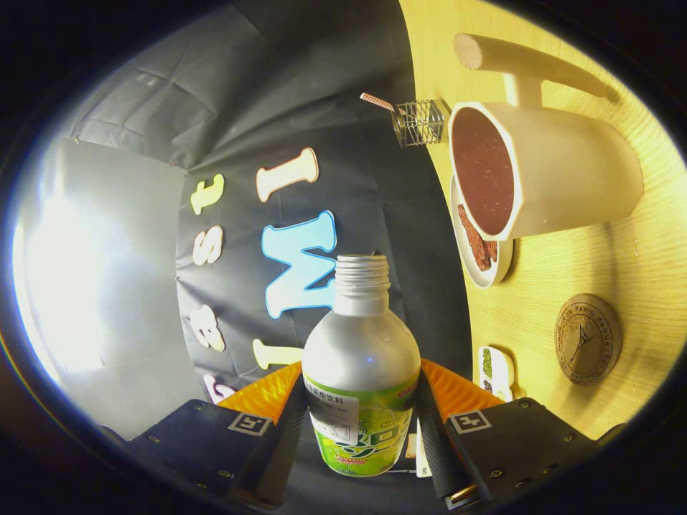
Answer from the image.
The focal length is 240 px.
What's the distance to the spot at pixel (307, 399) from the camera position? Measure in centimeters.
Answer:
10.8 cm
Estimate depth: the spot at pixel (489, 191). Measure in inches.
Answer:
4.2 in
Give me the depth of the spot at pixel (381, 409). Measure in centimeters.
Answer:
8.8 cm
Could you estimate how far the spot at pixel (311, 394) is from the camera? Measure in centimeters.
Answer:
10.1 cm
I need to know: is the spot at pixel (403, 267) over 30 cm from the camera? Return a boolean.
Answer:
true
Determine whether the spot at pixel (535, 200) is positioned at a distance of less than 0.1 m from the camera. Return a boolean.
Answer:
true
